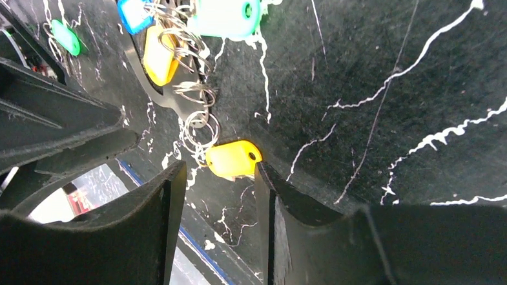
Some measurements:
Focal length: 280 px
> To focus on the yellow tag at (234, 157) instead of the green tag at (66, 39), should a photographer set the lens farther or nearer?
A: nearer B: farther
A: nearer
> Which side, left or right, should the arm veer to deliberately nudge the green tag at (66, 39)?
A: right B: left
B: left
> Suppose the green tag at (66, 39) leans over sideways onto the yellow tag at (234, 157). Which side of the green tag at (66, 39) should be propped, left or right, camera's view?
A: right B: left
A: right
> Is it true that the green tag at (66, 39) is closer to the camera than the blue tag at (137, 20)?
A: yes B: no
B: no
> To swap the blue tag at (137, 20) and the yellow tag at (234, 157), which way should someone at the camera slide the yellow tag at (234, 157), right or left?
A: right B: left
B: left
> From the camera's perspective, if the gripper moves sideways to knock the blue tag at (137, 20) aside, is the gripper side farthest from the blue tag at (137, 20) its right or left?
A: right B: left
A: right
